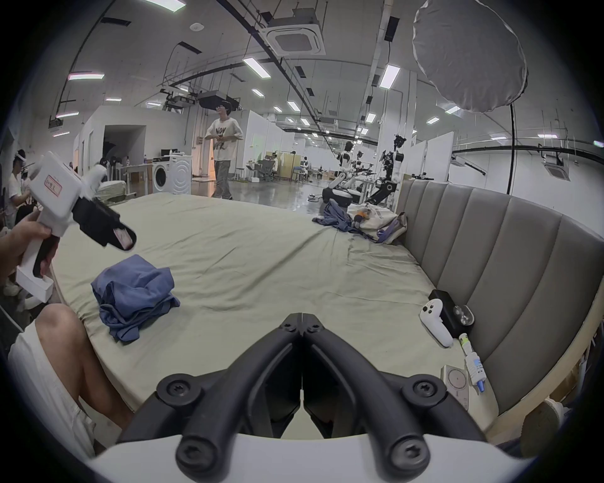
measured depth of the surface at x=344, y=182: 4.490m
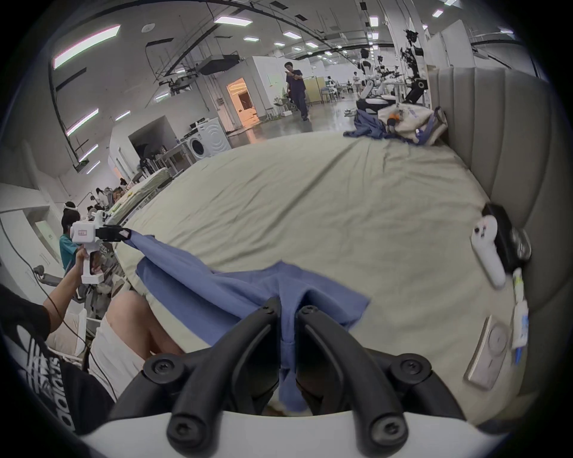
measured depth of the surface at x=386, y=207: 0.317m
